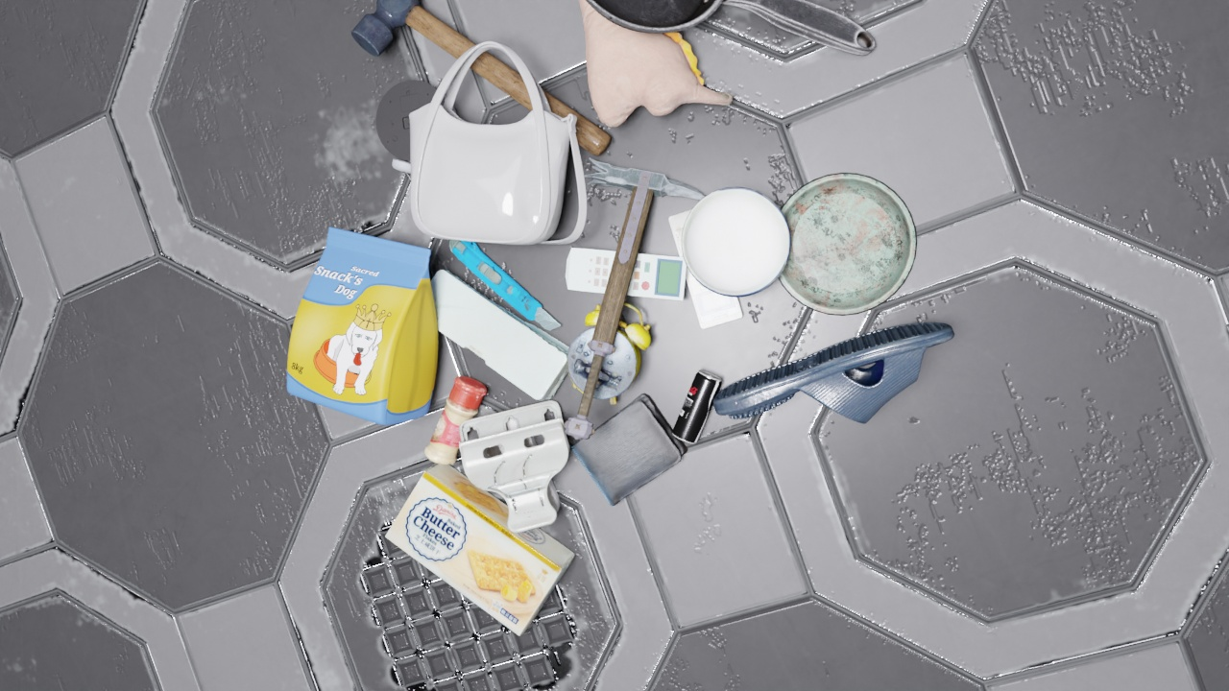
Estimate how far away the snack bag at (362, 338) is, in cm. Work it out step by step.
Edges: (362, 233), (362, 418)
Real size ≈ 21.9 cm
Apparent size = 418 − 233 = 185 px
Focal length ≈ 880 px
Distance from the camera = focal length × real size ÷ apparent size = 880 × 21.9 ÷ 185 = 104.2 cm
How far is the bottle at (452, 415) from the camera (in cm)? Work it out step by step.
Edges: (474, 379), (434, 464)
Real size ≈ 11.5 cm
Apparent size = √((474 − 434)² + (464 − 379)²) = 94 px
Distance from the camera = focal length × real size ÷ apparent size = 880 × 11.5 ÷ 94 = 107.7 cm
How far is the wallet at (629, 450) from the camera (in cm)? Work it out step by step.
Edges: (591, 477), (667, 422)
Real size ≈ 11.1 cm
Apparent size = √((667 − 591)² + (477 − 422)²) = 94 px
Distance from the camera = focal length × real size ÷ apparent size = 880 × 11.1 ÷ 94 = 103.9 cm
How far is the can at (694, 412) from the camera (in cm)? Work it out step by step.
Edges: (712, 372), (682, 442)
Real size ≈ 8.8 cm
Apparent size = √((712 − 682)² + (442 − 372)²) = 76 px
Distance from the camera = focal length × real size ÷ apparent size = 880 × 8.8 ÷ 76 = 101.9 cm
